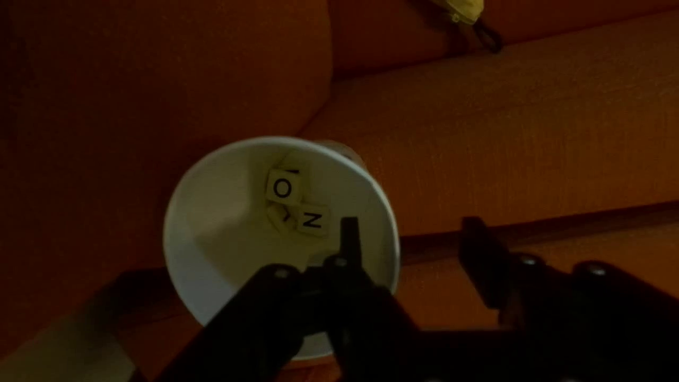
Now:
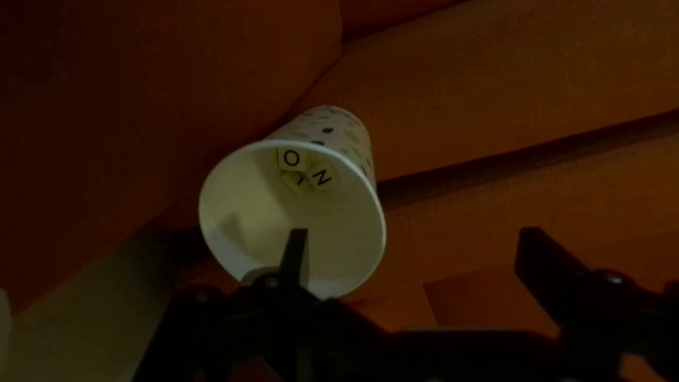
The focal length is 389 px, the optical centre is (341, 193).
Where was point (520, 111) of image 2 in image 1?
[517, 187]
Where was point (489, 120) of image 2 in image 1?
[485, 193]
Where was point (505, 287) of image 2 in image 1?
hidden
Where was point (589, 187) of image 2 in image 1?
hidden
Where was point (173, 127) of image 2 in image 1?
[136, 188]
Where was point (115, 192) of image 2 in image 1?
[50, 272]
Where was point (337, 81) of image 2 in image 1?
[327, 133]
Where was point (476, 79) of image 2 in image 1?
[476, 150]
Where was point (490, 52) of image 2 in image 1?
[493, 124]
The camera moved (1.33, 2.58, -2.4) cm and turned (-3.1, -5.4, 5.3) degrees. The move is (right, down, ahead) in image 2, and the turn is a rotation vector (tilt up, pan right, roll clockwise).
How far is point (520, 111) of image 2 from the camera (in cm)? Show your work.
In image 1: (517, 187)
Lens distortion: small
Corrected for the turn = (517, 187) rotated by (3.1, 5.4, -5.3) degrees = (562, 146)
Shift in x = 562 - 520 = 42 px
Pixels from centre = 562 - 341 = 221 px
Depth = (focal length * move right - pixels from centre * move ahead) / shift = (389 * 1.33 - 221 * (-2.4)) / 42 = (517.37 - (-530.4)) / 42 = 1047.77 / 42 = 24.9 cm
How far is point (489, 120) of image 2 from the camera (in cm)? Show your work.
In image 1: (485, 193)
Lens distortion: small
Corrected for the turn = (485, 193) rotated by (3.1, 5.4, -5.3) degrees = (527, 156)
Shift in x = 527 - 489 = 38 px
Pixels from centre = 527 - 341 = 186 px
Depth = (focal length * move right - pixels from centre * move ahead) / shift = (389 * 1.33 - 186 * (-2.4)) / 38 = (517.37 - (-446.4)) / 38 = 963.77 / 38 = 25.4 cm
